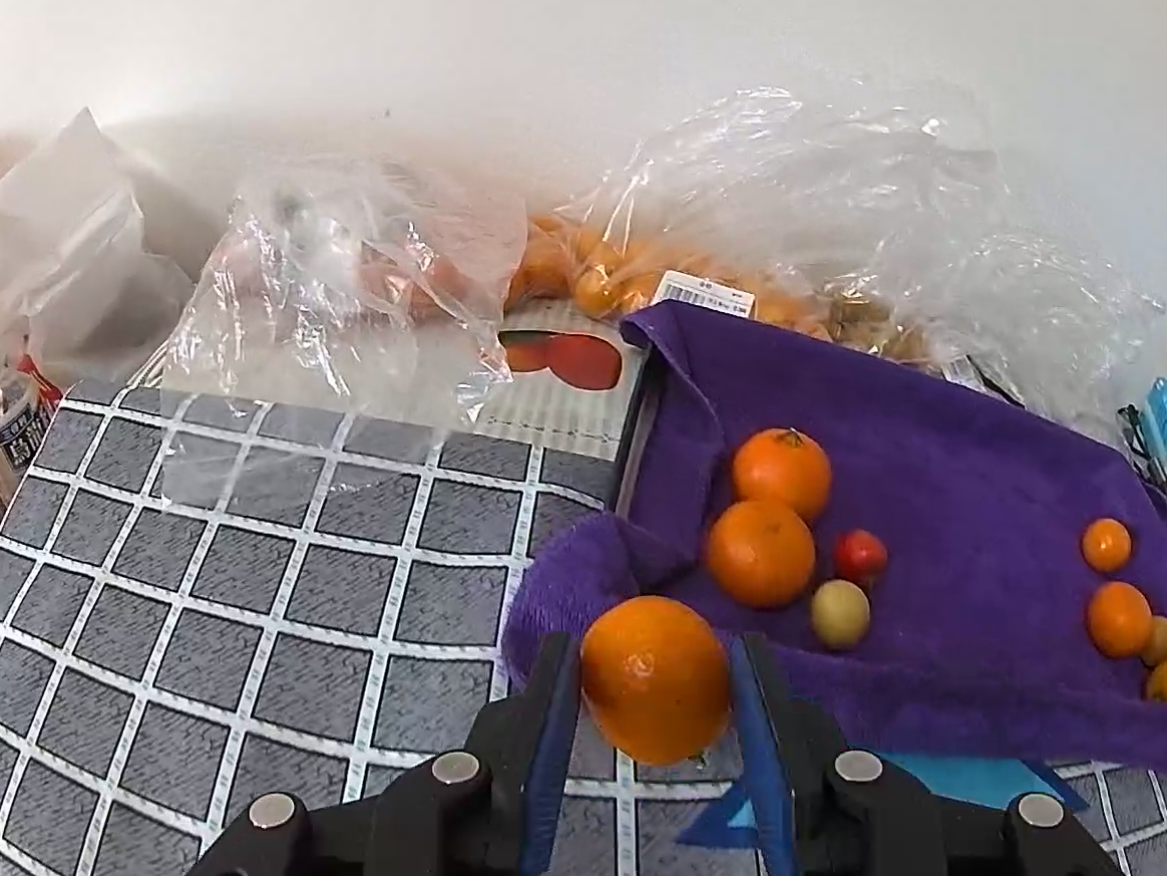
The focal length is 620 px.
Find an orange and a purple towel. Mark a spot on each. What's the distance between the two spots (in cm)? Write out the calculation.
Orange: at (655, 676), depth ~ 11.6 cm
Purple towel: at (978, 658), depth ~ 23.0 cm
Difference in the image plane ~ 14.2 cm
Depth difference = 23.0 - 11.6 = 11.4 cm
Distance = sqrt(difference in the image plane**2 + depth difference**2) = sqrt(14.2**2 + 11.4**2) = 18.2 cm
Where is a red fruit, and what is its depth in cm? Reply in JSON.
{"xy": [861, 555], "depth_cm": 23.5}
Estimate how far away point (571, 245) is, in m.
0.360
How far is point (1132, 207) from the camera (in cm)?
37.6
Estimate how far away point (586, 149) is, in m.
0.380
